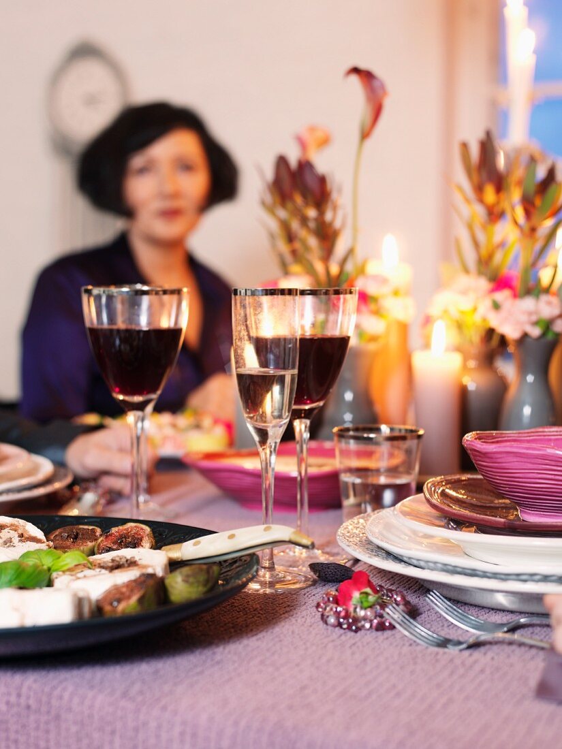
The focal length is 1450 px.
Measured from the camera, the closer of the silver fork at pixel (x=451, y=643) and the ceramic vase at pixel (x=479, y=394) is the silver fork.
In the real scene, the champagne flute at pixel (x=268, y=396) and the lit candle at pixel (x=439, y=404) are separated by 51 cm, point to point.
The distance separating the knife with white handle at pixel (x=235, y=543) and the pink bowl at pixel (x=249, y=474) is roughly 37 cm.
